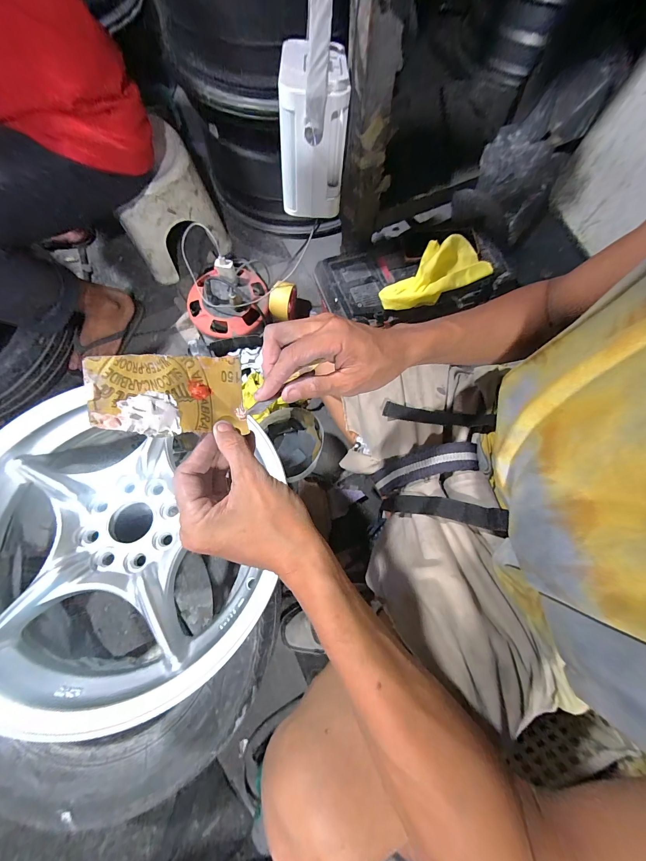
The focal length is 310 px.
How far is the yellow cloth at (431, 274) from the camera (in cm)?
63.6
